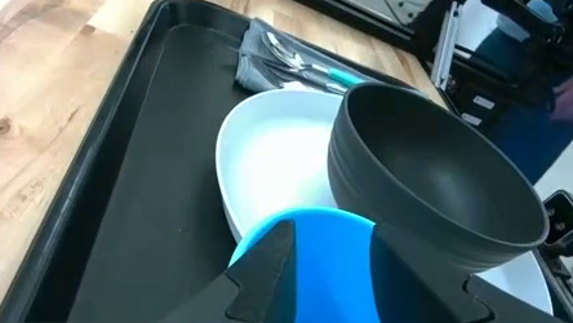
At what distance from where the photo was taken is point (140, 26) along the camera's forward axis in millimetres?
341

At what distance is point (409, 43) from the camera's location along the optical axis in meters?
0.697

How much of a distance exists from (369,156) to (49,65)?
0.218m

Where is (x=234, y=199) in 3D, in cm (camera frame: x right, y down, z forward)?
(-3.2, 2.3, 25.6)

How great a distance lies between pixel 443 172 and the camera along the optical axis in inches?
12.46

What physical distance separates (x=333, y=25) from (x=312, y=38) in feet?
0.304

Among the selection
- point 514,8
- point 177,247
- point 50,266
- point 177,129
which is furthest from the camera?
point 514,8

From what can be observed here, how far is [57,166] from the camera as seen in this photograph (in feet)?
0.746

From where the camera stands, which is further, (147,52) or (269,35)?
(269,35)

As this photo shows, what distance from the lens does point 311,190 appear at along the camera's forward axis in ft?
0.987

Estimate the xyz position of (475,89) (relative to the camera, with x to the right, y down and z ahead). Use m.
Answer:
(0.337, -0.128, 0.735)

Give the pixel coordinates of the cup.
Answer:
(329, 297)

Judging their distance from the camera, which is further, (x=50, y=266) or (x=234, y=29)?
(x=234, y=29)

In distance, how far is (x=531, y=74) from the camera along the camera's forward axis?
718mm

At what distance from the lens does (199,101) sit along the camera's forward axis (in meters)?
0.331

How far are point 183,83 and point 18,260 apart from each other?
0.191 metres

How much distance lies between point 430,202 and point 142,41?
25.0 cm

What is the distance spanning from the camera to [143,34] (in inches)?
13.12
